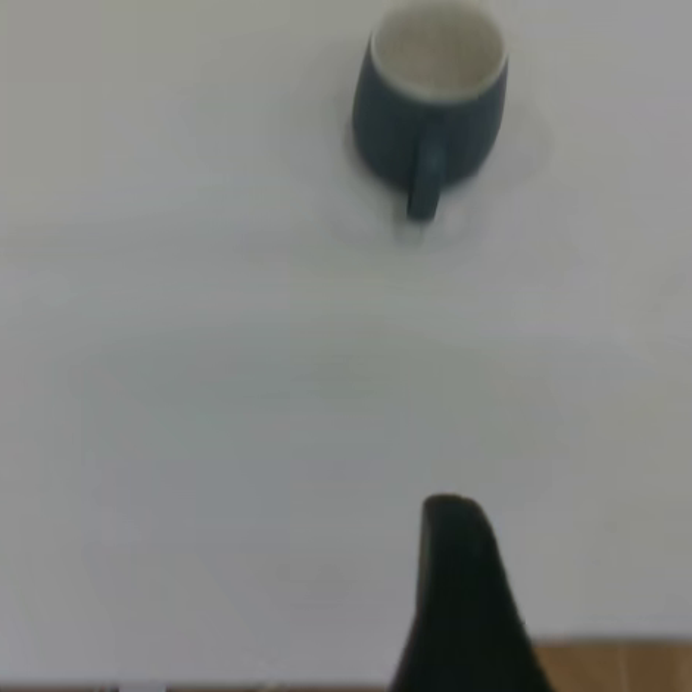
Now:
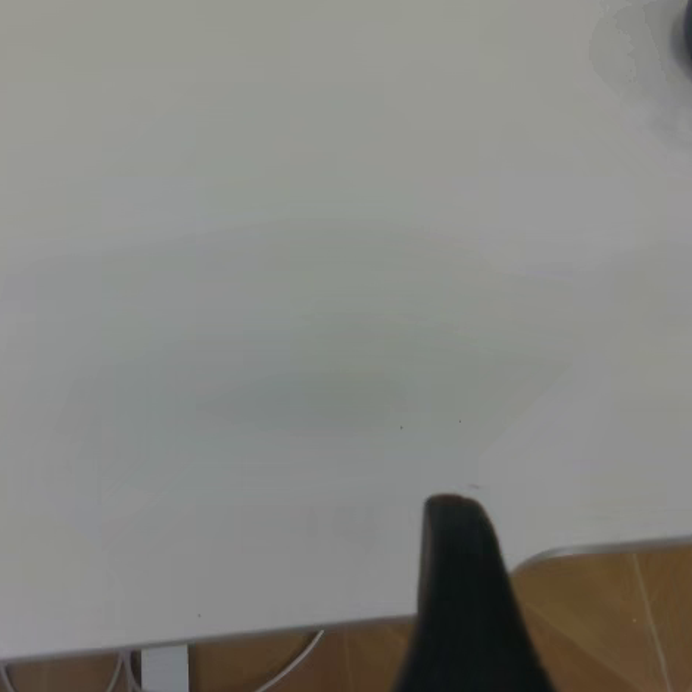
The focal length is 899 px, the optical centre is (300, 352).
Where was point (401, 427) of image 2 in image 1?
[400, 496]
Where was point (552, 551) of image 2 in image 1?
[534, 635]
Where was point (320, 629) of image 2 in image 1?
[301, 686]
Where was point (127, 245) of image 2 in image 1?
[155, 286]
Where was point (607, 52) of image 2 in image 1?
[638, 147]
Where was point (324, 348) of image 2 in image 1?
[334, 409]
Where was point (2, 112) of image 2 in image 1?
[48, 143]
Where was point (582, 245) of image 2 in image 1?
[593, 335]
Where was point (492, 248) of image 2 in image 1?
[506, 328]
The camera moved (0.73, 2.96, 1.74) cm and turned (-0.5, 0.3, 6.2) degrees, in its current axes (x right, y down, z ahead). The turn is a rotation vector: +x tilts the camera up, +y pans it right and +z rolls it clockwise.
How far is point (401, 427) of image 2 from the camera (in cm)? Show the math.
In image 1: (400, 496)
Lens distortion: small
Corrected for the turn = (400, 496) rotated by (0.5, -0.3, -6.2) degrees = (410, 477)
Shift in y = 477 - 427 = 50 px
Pixels from centre = 477 - 352 = 125 px
Depth = (focal length * move down - pixels from centre * move ahead) / shift = (899 * 2.96 - 125 * 1.74) / 50 = (2661.04 - 217.5) / 50 = 2443.54 / 50 = 48.9 cm
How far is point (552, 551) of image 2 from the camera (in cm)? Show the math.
In image 1: (534, 635)
Lens distortion: small
Corrected for the turn = (534, 635) rotated by (0.5, -0.3, -6.2) degrees = (557, 599)
Shift in y = 599 - 551 = 48 px
Pixels from centre = 599 - 352 = 247 px
Depth = (focal length * move down - pixels from centre * move ahead) / shift = (899 * 2.96 - 247 * 1.74) / 48 = (2661.04 - 429.78) / 48 = 2231.26 / 48 = 46.5 cm
